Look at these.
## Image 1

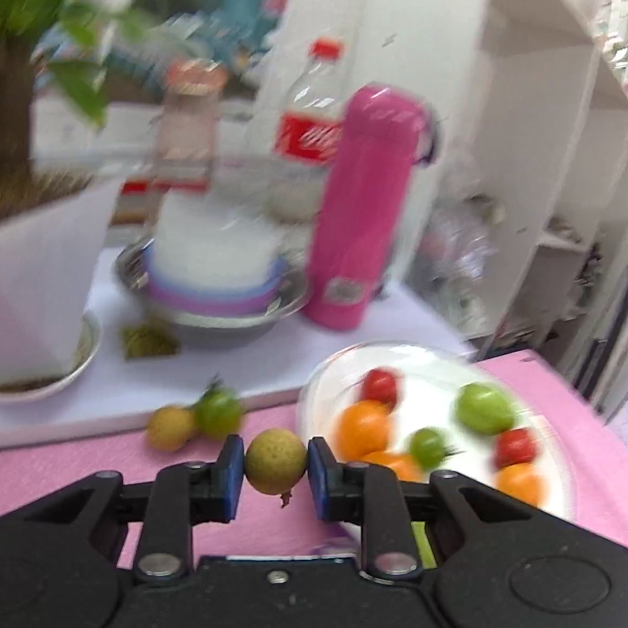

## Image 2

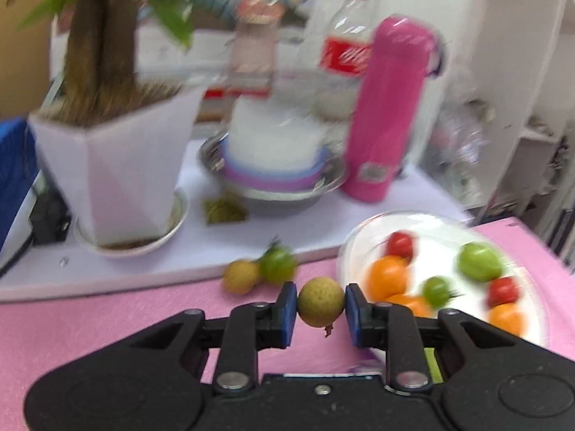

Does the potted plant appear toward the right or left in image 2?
left
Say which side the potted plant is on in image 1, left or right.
left
